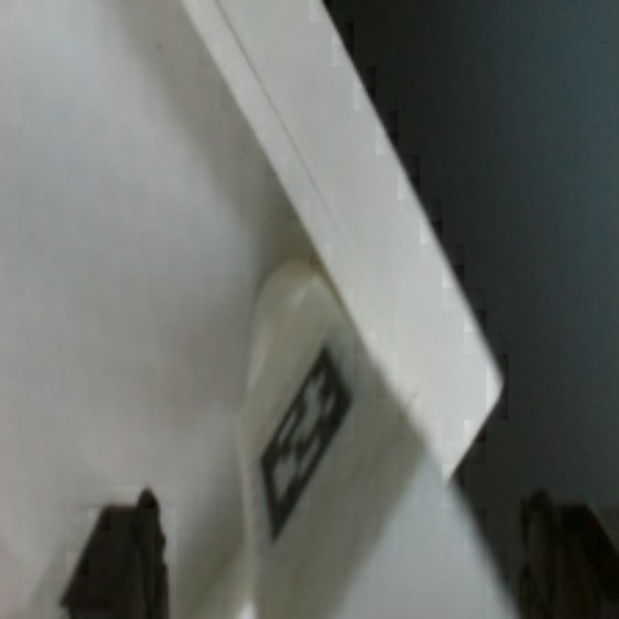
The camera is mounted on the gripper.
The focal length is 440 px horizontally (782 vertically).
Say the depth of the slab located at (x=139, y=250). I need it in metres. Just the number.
0.146

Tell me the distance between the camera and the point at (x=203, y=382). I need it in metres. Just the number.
0.154

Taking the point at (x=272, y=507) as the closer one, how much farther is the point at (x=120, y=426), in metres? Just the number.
0.062

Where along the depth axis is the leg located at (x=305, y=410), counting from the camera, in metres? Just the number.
0.097

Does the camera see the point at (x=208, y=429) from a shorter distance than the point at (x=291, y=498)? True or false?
false

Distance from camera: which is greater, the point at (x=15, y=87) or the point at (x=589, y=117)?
point at (x=589, y=117)

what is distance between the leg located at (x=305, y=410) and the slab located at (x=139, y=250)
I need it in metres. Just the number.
0.078

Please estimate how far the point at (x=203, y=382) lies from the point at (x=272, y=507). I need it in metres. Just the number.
0.071

